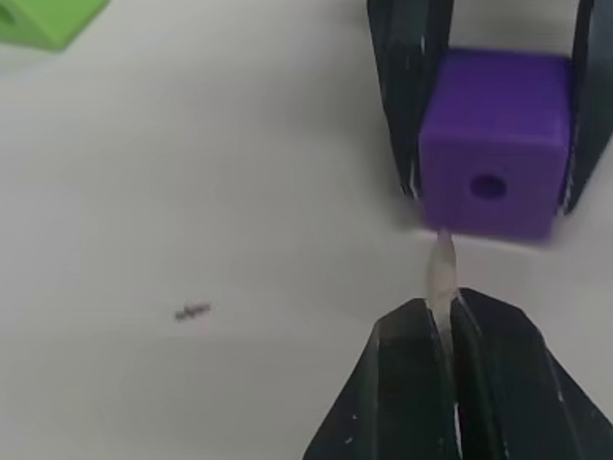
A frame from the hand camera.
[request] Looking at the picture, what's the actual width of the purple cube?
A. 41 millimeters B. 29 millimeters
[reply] B.
